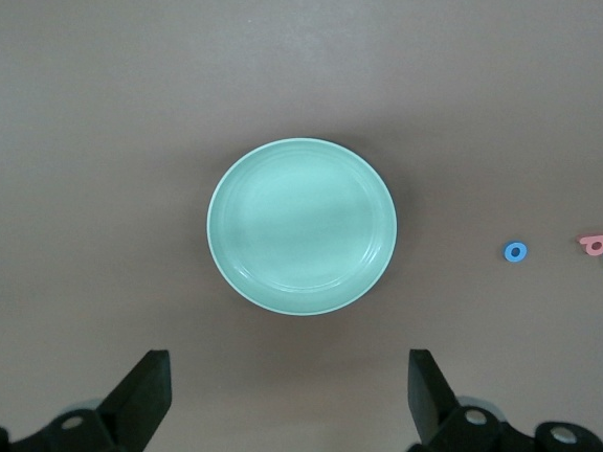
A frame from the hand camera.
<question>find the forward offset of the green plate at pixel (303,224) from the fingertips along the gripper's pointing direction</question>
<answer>The green plate at pixel (303,224): 11.1 in.</answer>
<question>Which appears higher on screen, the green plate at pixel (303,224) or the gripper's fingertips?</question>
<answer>In the image, the green plate at pixel (303,224) appears higher than the gripper's fingertips.</answer>
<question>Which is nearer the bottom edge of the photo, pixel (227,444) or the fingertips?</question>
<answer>Pixel (227,444) is closer to the bottom edge than the fingertips.</answer>
